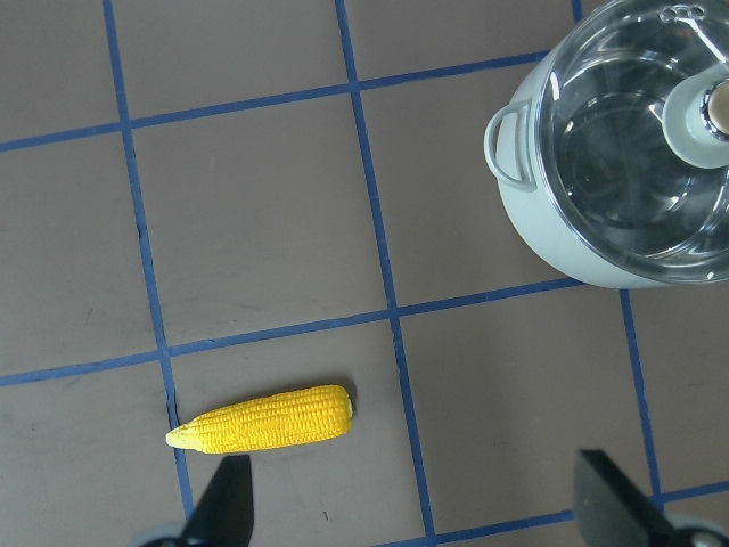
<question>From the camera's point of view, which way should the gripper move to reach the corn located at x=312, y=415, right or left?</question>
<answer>left</answer>
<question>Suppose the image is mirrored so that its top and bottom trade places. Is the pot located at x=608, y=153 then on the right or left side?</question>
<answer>right</answer>
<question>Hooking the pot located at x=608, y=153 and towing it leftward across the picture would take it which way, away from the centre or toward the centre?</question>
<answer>toward the centre</answer>
